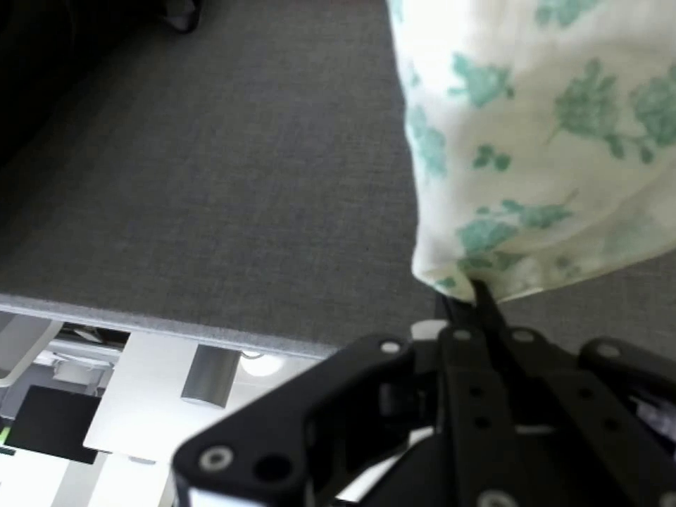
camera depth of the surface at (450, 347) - 4.8 in
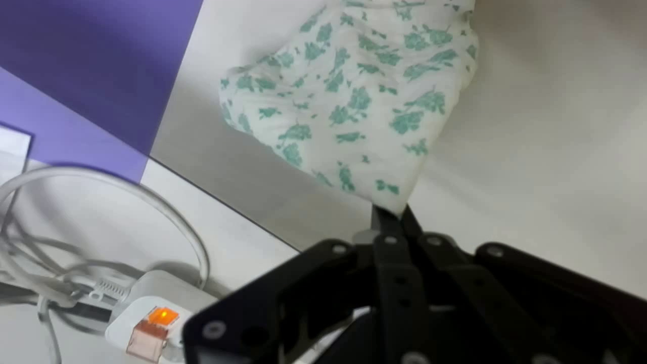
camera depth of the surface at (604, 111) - 15.7 in
